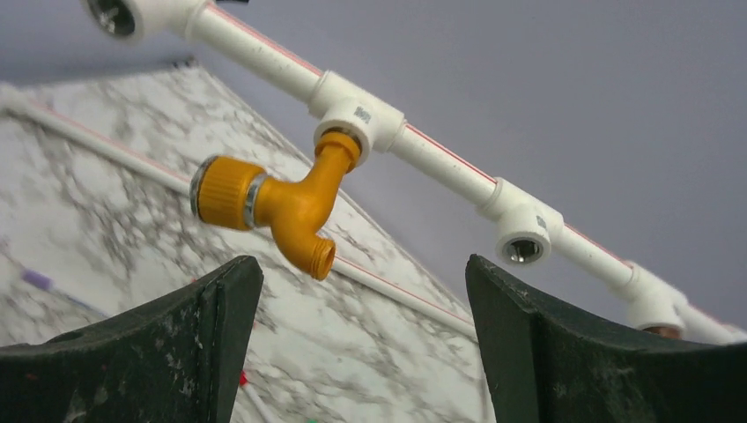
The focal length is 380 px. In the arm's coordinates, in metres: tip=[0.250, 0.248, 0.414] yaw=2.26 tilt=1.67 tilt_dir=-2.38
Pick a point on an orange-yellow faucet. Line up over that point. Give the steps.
Orange-yellow faucet: pixel (242, 200)
Spot straight below the gripper: below the image
Offset right in the image ~ -0.048 m
Offset up in the image ~ 0.047 m
Image right, in the arm's axes = (cos(yaw), sin(yaw)) = (cos(2.26), sin(2.26)) = (-0.636, 0.772)
Image up, in the arm's axes = (-sin(yaw), cos(yaw)) = (-0.772, -0.636)
Move = offset right * image right + offset up * image up = -0.048 * (-0.636, 0.772) + 0.047 * (-0.772, -0.636) = (-0.006, -0.067) m
Target = tip + move = (0.250, 0.248) + (-0.006, -0.067) = (0.244, 0.181) m
Length of the move = sqrt((-0.006)**2 + (-0.067)**2) = 0.067 m
Lined up before the move (within 0.02 m)? 0.067 >= 0.02, so no
